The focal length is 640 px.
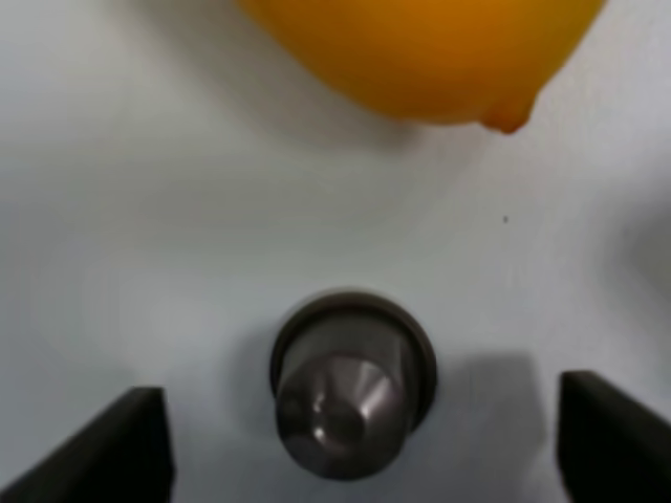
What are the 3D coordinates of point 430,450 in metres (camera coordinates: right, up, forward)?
(0.019, -0.040, 0.127)

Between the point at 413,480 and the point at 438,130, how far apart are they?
2.71 inches

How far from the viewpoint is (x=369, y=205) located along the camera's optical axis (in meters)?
0.123

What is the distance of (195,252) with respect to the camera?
0.128 meters

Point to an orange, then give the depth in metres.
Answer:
[419,53], 0.075 metres

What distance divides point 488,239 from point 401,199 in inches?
0.71

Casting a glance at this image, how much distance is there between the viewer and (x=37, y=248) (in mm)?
132

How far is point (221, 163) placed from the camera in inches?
4.96

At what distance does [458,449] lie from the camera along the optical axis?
126 mm

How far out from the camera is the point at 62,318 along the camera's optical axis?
13.3 centimetres

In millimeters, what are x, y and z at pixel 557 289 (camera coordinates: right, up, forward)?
(42, -8, 121)

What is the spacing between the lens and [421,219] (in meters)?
0.122

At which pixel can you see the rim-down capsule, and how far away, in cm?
[351, 383], 10.3 cm

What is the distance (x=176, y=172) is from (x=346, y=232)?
3.6 centimetres

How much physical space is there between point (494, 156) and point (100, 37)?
0.080m

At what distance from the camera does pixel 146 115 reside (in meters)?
0.127
